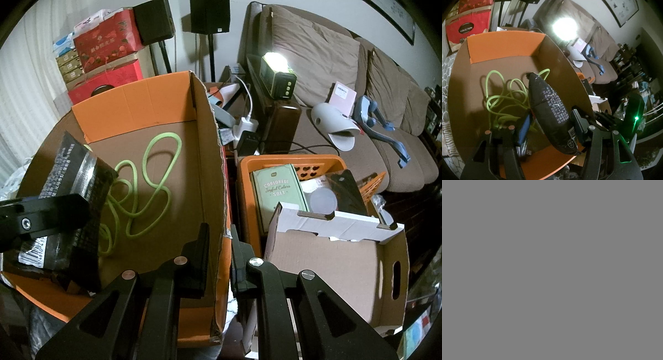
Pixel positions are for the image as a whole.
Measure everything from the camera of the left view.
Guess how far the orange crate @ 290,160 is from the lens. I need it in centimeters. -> 31.1 centimeters
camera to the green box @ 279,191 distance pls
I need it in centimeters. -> 27.5 centimeters
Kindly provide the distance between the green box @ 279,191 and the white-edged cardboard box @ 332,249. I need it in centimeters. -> 13.4 centimeters
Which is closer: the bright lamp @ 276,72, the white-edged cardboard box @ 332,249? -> the white-edged cardboard box
